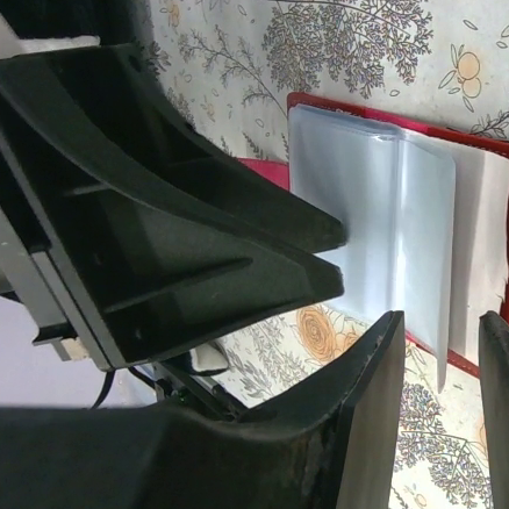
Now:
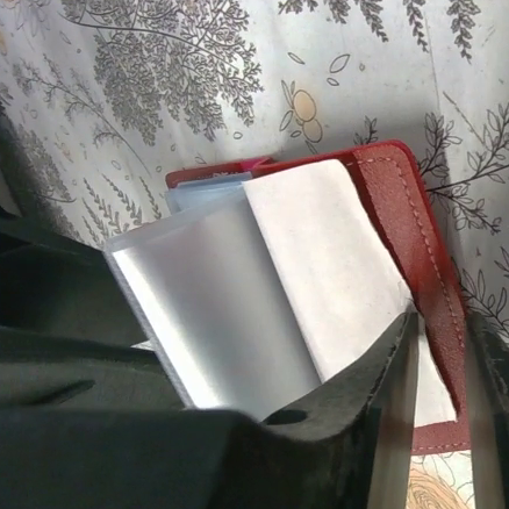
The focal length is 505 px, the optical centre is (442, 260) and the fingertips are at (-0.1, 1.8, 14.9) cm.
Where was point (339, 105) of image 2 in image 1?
[504, 65]
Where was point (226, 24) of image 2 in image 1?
out of view
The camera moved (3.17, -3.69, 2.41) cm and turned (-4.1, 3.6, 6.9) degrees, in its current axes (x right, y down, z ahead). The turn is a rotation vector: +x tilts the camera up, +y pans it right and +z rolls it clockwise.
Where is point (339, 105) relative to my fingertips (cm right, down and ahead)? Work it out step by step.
Match in image 1: (504, 65)
Lens distortion: small
With the camera's turn undone = (504, 65) rotated by (4.1, -3.6, -6.9) degrees = (447, 19)
Disparity in x = 447 - 339 = 108 px
Pixels from centre = 447 - 442 = 5 px
Depth = (focal length * move right - pixels from centre * move ahead) / disparity = (505 * 3.17 - 5 * 2.41) / 108 = (1600.85 - 12.05) / 108 = 1588.8 / 108 = 14.7 cm
Right of the camera = (x - centre x) * depth / focal length = (339 - 442) * 14.7 / 505 = -3.0 cm
Down from the camera = (y - centre y) * depth / focal length = (105 - 260) * 14.7 / 505 = -4.5 cm
From the fingertips = (right, down, depth) - fingertips = (-3.0, -4.5, 14.7) - (-0.1, 1.8, 14.9) = (-2.9, -6.3, -0.2) cm
Would closing now pinch that exact spot? no
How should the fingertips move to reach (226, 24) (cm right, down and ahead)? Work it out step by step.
Match in image 1: out of view, so can't triangulate
Depth by eye ≈ 16.2 cm
Right of the camera = (x - centre x) * depth / focal length = (226 - 442) * 16.2 / 505 = -6.9 cm
Down from the camera = (y - centre y) * depth / focal length = (24 - 260) * 16.2 / 505 = -7.6 cm
From the fingertips = (right, down, depth) - fingertips = (-6.9, -7.6, 16.2) - (-0.1, 1.8, 14.9) = (-6.8, -9.4, 1.3) cm
Would closing now pinch that exact spot? no
